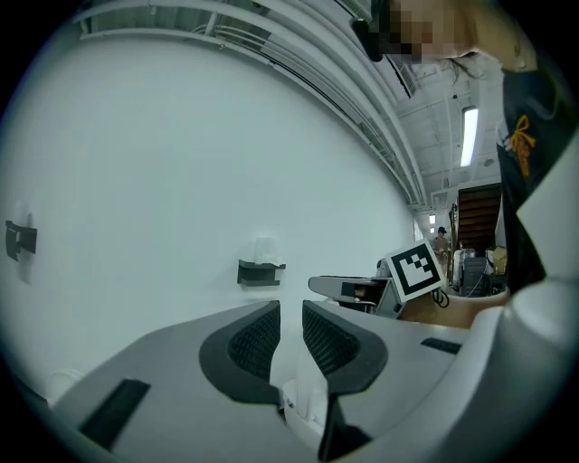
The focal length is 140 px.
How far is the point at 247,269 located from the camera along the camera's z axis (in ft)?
1.718

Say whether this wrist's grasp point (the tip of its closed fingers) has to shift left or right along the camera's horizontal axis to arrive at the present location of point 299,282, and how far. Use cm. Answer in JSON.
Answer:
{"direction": "right", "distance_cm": 3.8}

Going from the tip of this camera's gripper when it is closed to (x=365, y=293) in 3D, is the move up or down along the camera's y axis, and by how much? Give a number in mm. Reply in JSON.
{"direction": "down", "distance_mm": 31}

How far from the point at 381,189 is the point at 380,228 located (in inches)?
22.07

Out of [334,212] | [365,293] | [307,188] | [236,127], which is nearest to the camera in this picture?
[365,293]

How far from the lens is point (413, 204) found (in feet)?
8.483

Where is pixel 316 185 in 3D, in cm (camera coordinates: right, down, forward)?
(15.6, -28.9, 82.2)

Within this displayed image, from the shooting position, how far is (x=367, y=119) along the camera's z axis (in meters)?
1.127

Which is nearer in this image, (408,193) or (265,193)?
(265,193)

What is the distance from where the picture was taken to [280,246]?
643 millimetres

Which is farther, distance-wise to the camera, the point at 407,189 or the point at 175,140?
the point at 407,189

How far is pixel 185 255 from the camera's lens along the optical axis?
1.338ft

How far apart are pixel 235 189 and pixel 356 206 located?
0.976 meters

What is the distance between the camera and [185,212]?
0.419 m

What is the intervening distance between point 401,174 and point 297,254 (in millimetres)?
2448

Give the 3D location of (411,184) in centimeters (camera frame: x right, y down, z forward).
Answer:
(216.1, -86.5, 191.9)

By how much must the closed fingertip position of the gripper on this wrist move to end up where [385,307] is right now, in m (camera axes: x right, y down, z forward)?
(0.106, 0.037, 0.023)

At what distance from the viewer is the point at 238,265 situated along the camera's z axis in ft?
1.697

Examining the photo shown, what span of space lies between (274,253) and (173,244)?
37.2 cm

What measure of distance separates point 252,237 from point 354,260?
82.2 cm

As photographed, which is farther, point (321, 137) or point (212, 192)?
point (321, 137)

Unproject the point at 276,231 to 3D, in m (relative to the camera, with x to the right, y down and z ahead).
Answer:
(-0.070, -0.004, 0.636)

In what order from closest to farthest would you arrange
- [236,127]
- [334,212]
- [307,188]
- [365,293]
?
1. [365,293]
2. [236,127]
3. [307,188]
4. [334,212]

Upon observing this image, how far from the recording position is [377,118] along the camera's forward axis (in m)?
0.979

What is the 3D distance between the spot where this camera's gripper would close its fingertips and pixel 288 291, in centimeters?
58.6

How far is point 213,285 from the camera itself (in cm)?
45.7

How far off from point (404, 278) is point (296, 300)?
24.49 inches
